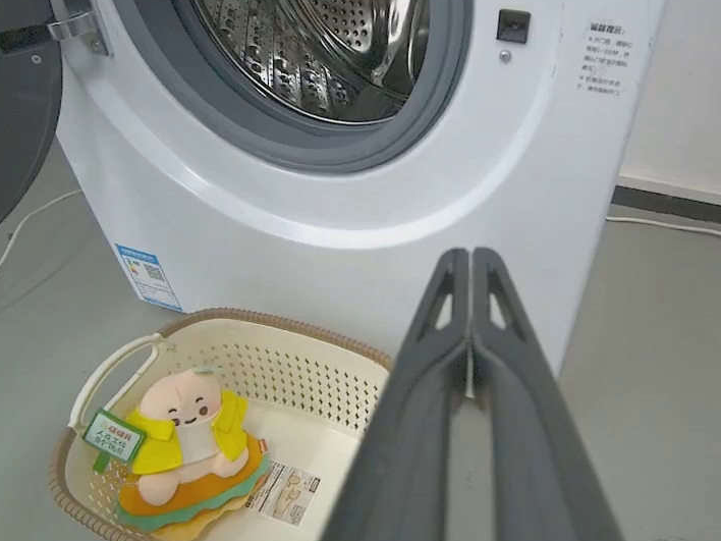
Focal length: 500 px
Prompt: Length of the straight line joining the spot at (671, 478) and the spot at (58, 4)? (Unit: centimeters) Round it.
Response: around 81cm

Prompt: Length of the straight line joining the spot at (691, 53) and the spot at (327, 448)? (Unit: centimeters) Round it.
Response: around 79cm

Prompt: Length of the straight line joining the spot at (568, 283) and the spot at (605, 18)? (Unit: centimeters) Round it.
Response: around 23cm

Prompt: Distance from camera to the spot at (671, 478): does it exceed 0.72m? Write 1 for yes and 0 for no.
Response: 0

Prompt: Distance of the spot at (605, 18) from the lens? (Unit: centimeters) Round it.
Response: around 28cm

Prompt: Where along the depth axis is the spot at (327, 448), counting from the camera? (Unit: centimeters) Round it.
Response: around 63cm

